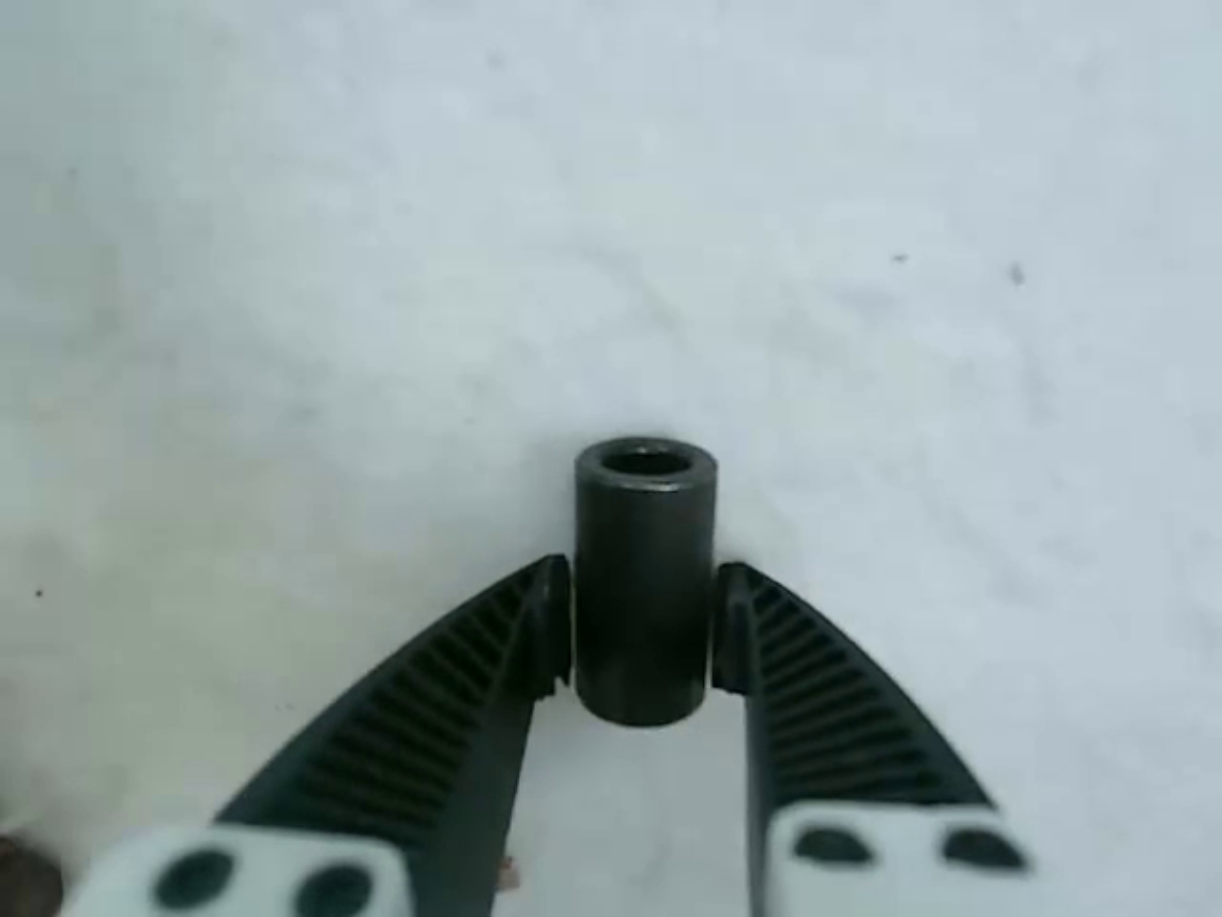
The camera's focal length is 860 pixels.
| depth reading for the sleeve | 0.118 meters |
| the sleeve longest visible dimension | 0.042 meters |
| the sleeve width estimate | 0.020 meters |
